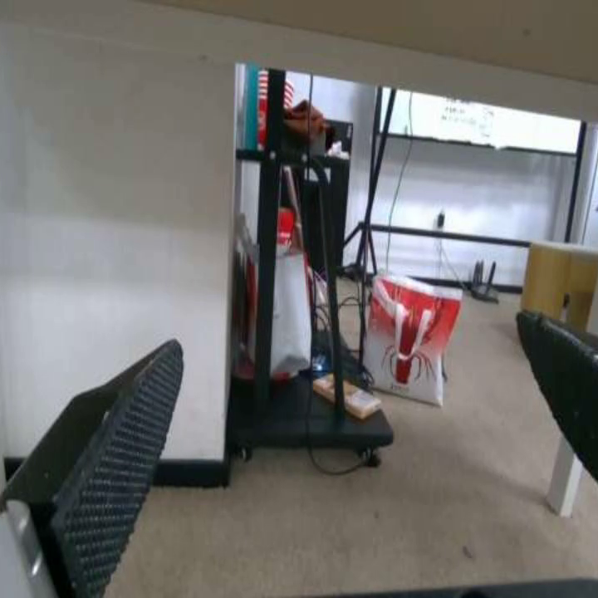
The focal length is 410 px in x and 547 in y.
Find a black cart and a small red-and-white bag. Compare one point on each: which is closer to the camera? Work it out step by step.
Black cart: at (333, 332), depth ~ 99.9 cm
Small red-and-white bag: at (409, 350), depth ~ 132.7 cm
Depths: 99.9 < 132.7
Closer to the camera: black cart
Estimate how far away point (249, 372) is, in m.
1.156
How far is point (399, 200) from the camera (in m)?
2.974
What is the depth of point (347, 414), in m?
1.064
